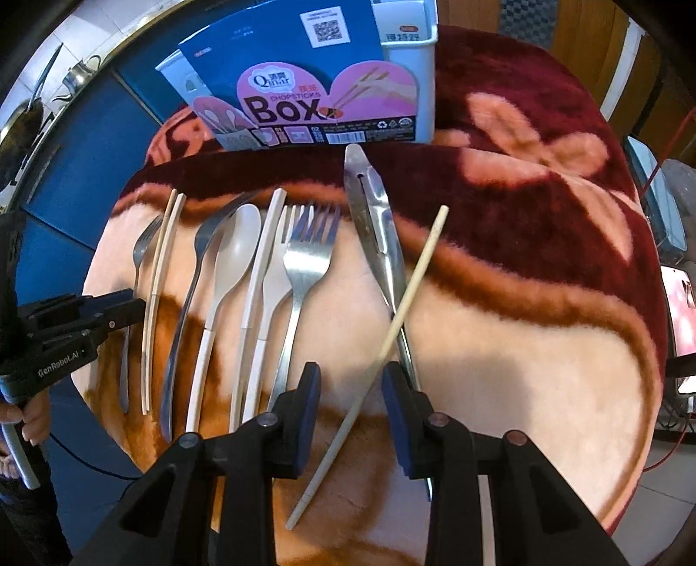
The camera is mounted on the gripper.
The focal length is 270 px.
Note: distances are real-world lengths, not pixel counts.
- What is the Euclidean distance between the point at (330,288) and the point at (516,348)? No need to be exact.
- 0.10 m.
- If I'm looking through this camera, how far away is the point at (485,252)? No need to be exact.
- 0.12 m.
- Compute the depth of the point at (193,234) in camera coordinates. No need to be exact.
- 0.17 m.
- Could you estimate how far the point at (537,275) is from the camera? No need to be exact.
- 0.11 m.
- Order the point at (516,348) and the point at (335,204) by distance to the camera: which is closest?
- The point at (516,348).
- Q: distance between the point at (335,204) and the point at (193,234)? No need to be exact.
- 0.11 m.
